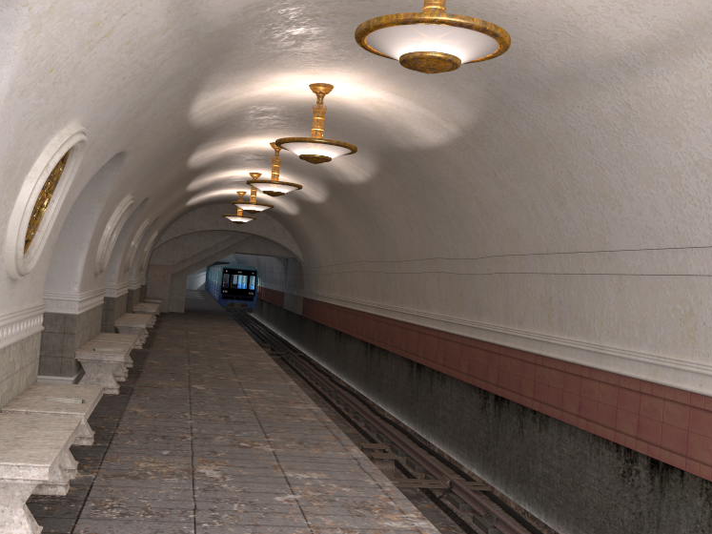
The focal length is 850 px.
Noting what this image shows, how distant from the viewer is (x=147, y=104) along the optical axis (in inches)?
310

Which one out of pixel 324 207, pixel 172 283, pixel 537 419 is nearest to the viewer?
pixel 537 419

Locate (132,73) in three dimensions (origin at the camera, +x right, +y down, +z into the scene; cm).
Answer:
(-172, -148, 643)

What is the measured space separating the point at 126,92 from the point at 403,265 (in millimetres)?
10165

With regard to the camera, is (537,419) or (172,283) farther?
(172,283)

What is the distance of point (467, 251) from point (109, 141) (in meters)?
6.33

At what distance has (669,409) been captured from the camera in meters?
7.61

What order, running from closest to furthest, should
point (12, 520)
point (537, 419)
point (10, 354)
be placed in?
1. point (12, 520)
2. point (10, 354)
3. point (537, 419)

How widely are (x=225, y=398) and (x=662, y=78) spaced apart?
6.89 m

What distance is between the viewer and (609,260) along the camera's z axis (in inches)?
337

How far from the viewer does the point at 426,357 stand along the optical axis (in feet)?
49.1

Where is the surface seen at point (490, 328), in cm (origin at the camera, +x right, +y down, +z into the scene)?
(188, 86, 1196)

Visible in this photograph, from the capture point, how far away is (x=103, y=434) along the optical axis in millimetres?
8020

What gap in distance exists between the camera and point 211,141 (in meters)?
13.4

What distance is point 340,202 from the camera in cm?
1872

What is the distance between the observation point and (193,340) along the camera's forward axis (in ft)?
63.4

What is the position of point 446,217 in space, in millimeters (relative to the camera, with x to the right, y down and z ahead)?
(1373, -747, 12929)

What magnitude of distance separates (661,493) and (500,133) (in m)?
3.99

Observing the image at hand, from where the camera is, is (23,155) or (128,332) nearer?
(23,155)

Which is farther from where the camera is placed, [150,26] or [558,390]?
[558,390]

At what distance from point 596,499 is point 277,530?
463 centimetres

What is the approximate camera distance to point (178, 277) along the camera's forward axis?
3115 cm

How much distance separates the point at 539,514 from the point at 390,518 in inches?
187
